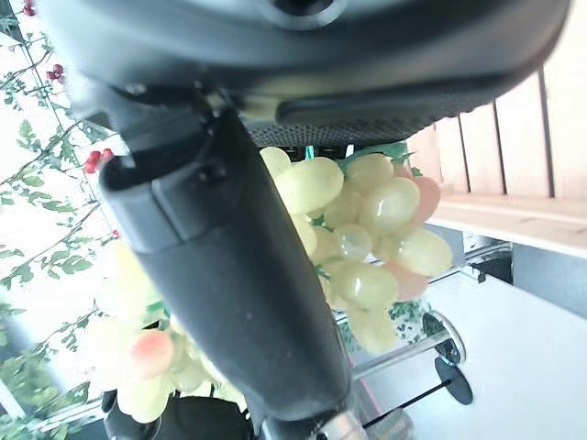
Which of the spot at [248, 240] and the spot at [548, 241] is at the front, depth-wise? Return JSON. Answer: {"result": "spot at [248, 240]"}
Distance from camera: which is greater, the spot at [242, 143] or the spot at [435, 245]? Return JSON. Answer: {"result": "spot at [435, 245]"}
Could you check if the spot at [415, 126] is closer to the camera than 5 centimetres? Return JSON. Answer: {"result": false}
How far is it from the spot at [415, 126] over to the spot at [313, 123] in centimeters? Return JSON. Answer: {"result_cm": 3.4}
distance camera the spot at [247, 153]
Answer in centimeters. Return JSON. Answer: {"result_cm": 6.1}
